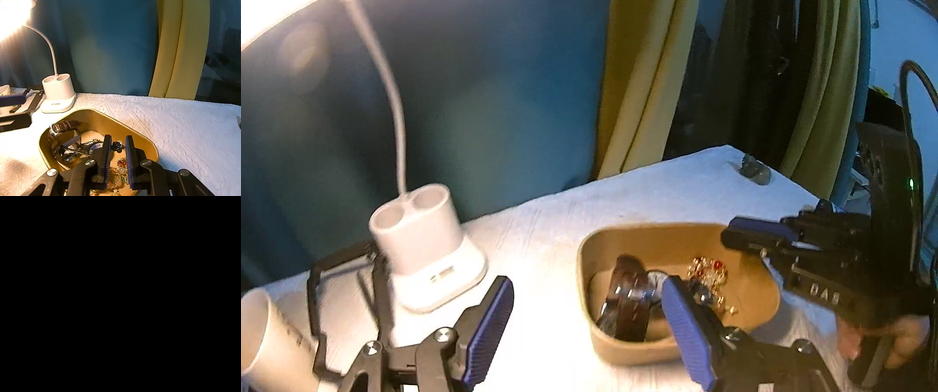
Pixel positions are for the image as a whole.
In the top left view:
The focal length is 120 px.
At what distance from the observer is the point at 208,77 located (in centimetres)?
40.4

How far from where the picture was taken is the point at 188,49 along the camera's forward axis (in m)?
0.228

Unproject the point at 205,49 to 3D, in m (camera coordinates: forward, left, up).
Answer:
(0.222, -0.195, 0.116)

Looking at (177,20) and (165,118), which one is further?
(165,118)

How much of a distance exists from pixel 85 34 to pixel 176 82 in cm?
26.4

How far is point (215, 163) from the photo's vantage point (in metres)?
0.150

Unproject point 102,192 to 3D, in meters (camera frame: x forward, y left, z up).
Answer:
(0.131, 0.024, -0.127)

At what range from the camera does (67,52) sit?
0.323 m

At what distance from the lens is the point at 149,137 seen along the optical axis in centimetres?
22.6

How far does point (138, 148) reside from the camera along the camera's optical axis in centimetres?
9.7

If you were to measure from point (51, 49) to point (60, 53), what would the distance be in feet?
0.204

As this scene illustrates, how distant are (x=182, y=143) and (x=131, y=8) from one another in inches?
12.29

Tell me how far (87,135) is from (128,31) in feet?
0.829

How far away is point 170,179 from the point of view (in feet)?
0.208

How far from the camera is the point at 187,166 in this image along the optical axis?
0.161 m

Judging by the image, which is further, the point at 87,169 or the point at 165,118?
the point at 165,118

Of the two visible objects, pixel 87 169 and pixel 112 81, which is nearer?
pixel 87 169

